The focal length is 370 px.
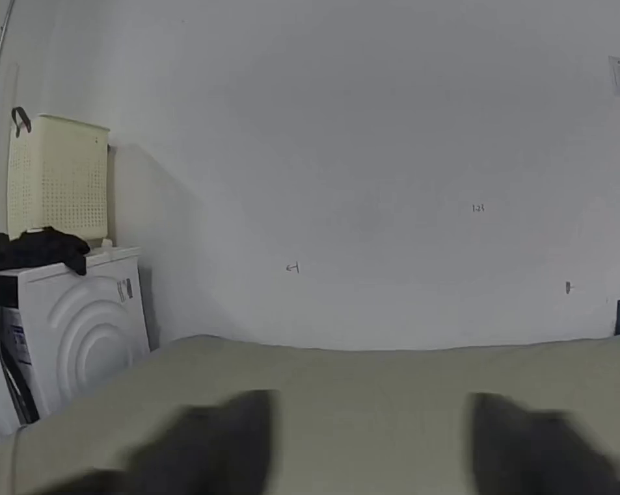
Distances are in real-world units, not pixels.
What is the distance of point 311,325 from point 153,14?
1.500 m

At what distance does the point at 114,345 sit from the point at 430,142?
1277 millimetres

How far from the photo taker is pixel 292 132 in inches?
49.54

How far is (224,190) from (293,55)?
0.555 m

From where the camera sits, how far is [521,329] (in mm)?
1111

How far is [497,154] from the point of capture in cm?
108.9

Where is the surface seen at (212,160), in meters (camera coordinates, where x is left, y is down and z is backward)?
(0.372, -0.321, -1.344)

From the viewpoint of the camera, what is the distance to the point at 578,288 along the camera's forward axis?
104.9 cm

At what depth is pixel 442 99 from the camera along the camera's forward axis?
1.119 meters

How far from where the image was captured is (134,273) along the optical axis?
1309 mm

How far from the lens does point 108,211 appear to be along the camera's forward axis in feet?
4.849

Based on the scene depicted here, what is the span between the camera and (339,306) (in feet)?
4.147

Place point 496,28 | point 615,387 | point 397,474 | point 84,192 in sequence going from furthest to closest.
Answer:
point 84,192 → point 496,28 → point 615,387 → point 397,474

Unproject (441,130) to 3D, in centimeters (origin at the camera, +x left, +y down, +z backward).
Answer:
(-42.7, -39.2, -113.1)

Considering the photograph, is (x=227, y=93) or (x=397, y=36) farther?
(x=227, y=93)

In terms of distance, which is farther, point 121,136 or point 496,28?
point 121,136

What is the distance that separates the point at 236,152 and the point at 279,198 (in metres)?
0.240

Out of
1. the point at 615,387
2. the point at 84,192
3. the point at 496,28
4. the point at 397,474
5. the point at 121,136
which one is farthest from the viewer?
the point at 121,136

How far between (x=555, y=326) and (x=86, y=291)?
157.5 centimetres

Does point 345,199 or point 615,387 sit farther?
point 345,199

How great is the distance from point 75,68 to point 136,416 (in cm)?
166.0

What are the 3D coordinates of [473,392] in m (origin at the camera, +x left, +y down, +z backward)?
(-0.392, 0.363, -0.803)

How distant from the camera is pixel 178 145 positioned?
4.517ft
